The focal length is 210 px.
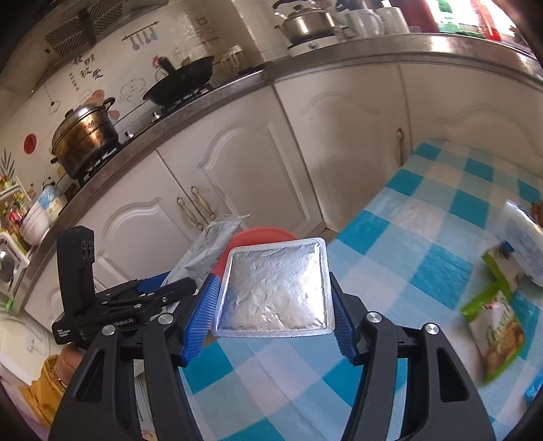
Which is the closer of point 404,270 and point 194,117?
point 404,270

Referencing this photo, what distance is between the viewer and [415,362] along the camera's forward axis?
0.06 meters

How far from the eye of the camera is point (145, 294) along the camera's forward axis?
0.512 feet

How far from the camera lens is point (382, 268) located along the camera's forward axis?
0.18 meters

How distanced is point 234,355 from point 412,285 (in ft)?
0.59

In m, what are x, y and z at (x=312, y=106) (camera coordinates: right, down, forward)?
(0.114, -0.340, 0.525)

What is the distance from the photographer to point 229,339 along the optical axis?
185 mm

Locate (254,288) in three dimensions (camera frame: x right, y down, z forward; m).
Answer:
(-0.010, 0.035, 0.110)

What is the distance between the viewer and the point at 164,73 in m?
0.73

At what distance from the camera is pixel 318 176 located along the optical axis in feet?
2.49

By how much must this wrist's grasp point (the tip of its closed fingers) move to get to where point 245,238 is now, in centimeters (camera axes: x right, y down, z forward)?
(-5.8, -0.8, 30.1)

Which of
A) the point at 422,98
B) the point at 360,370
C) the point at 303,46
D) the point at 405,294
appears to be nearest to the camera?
the point at 360,370

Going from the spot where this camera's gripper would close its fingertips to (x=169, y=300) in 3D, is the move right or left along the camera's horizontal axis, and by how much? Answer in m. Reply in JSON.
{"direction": "left", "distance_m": 0.094}

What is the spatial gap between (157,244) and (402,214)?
61.6 centimetres

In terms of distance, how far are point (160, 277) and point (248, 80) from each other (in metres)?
0.56

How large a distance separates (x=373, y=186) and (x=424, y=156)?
286 mm

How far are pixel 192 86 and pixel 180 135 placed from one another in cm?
28.5

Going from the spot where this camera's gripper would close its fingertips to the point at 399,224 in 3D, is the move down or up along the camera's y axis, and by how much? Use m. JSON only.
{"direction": "up", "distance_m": 0.037}

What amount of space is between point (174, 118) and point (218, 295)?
1.653 ft

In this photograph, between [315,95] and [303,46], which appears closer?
[315,95]

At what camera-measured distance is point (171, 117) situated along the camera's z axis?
43.4 centimetres

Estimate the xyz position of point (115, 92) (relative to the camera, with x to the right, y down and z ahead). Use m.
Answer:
(-0.752, -0.633, 0.632)

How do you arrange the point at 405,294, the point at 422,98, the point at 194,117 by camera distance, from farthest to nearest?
the point at 194,117
the point at 422,98
the point at 405,294

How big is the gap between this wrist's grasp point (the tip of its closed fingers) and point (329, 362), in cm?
8.7

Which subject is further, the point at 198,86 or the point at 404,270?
the point at 198,86

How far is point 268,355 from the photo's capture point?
160mm

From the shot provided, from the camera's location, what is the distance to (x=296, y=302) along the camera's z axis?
101 millimetres
